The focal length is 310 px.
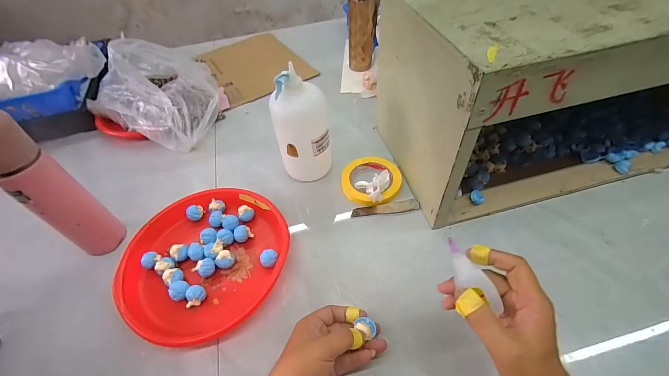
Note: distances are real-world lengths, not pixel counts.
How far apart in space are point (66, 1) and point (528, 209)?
2344 millimetres

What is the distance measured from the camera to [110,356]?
418 millimetres

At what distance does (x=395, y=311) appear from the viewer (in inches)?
17.03

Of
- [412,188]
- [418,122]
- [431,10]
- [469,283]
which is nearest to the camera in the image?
[469,283]

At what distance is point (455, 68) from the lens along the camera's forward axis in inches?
13.47

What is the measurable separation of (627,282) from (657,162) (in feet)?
0.883

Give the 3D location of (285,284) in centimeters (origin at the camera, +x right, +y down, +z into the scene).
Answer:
(-7.3, 14.5, 46.6)

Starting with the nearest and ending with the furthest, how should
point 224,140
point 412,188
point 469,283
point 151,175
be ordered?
point 469,283, point 412,188, point 151,175, point 224,140

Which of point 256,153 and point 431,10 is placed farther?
point 256,153

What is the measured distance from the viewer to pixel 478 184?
0.532 meters

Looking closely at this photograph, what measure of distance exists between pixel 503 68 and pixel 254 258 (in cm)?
42.1

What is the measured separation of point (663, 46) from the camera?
0.338 meters

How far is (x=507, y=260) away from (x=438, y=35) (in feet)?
0.853

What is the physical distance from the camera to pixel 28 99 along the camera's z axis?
65.4 centimetres

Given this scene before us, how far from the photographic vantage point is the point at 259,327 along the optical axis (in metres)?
0.431

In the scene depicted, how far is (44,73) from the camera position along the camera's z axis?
675 millimetres

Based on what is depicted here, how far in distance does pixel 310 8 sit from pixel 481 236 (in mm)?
1939

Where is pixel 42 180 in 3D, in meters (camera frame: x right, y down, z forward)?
(-0.381, -0.009, 0.405)

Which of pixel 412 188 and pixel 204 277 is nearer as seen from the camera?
pixel 204 277

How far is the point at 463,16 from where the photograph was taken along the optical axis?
14.88 inches

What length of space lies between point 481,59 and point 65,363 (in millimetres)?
633

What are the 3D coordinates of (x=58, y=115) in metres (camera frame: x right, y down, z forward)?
(-0.601, -0.159, 0.674)

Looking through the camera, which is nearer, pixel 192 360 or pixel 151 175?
pixel 192 360
